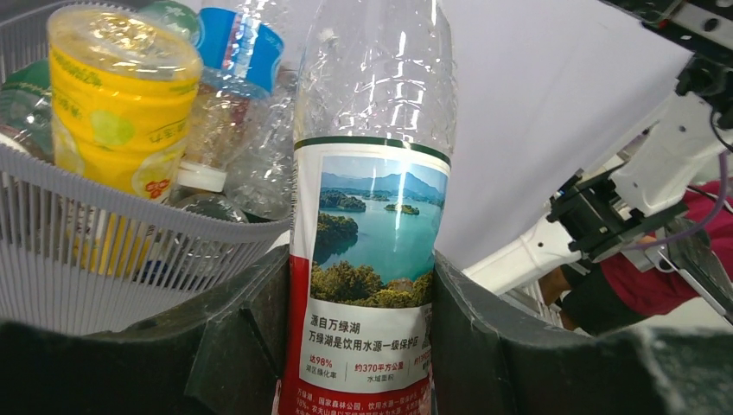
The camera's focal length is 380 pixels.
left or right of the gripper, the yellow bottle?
Going by the photo, left.
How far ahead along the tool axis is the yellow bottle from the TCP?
8.2 cm or so.
